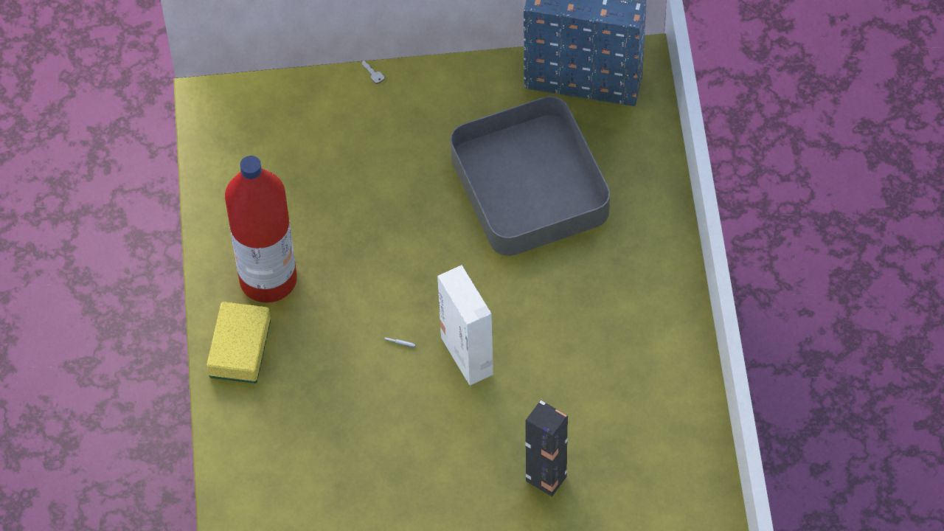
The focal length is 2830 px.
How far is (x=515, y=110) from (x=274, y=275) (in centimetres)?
48.0

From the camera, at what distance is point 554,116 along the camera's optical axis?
4439 mm

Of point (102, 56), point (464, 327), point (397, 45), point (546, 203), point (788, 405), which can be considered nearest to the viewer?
point (464, 327)

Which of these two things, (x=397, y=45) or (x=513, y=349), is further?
(x=397, y=45)

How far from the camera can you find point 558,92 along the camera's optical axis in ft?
14.635

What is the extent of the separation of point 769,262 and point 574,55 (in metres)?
0.977

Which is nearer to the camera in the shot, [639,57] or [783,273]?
[639,57]

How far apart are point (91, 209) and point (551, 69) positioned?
1.234 m

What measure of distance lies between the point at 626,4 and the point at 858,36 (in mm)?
1281

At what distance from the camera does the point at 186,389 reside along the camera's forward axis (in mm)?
5089

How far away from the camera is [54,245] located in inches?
206.91

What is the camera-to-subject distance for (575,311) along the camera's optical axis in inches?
167.50

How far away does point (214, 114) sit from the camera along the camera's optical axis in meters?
4.458

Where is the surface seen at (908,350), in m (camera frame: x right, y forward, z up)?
(0.789, 5.101, -0.154)

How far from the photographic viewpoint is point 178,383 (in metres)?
5.095

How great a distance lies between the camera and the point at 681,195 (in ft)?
14.304

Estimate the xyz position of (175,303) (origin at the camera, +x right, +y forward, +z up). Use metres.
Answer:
(-0.543, 5.184, -0.070)
